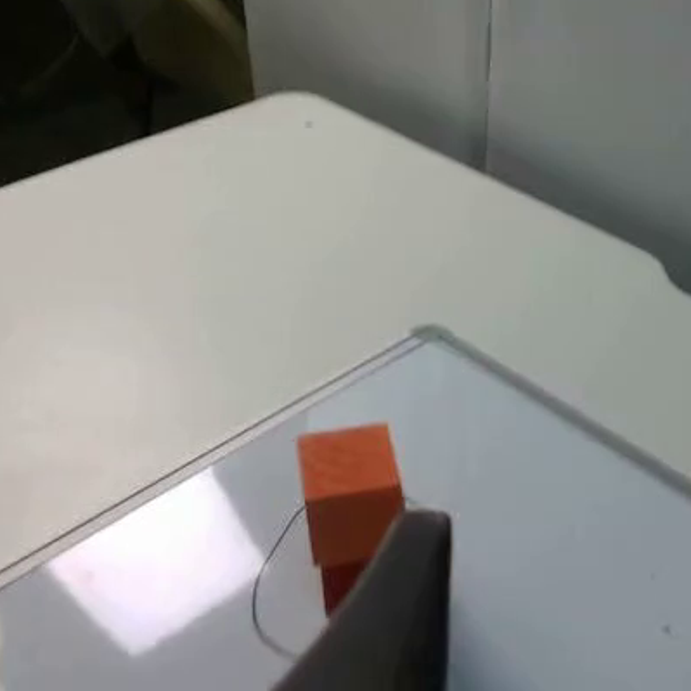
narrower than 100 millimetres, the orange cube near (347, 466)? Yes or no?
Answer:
Yes.
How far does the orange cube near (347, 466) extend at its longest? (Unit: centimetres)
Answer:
6.8 centimetres.
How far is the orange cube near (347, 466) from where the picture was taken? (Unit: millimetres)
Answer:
539 millimetres.
